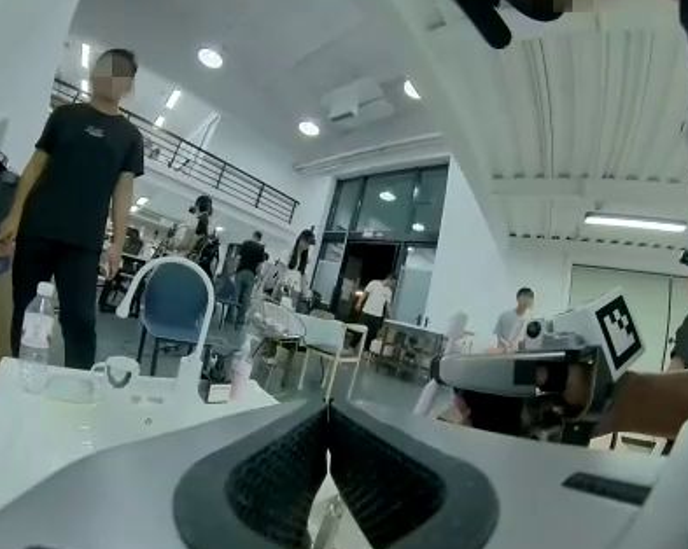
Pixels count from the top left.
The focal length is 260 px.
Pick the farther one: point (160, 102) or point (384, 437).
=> point (160, 102)
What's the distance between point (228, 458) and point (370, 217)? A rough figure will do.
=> 21 ft
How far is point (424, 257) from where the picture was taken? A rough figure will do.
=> 17 ft
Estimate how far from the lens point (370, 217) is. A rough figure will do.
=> 21 ft
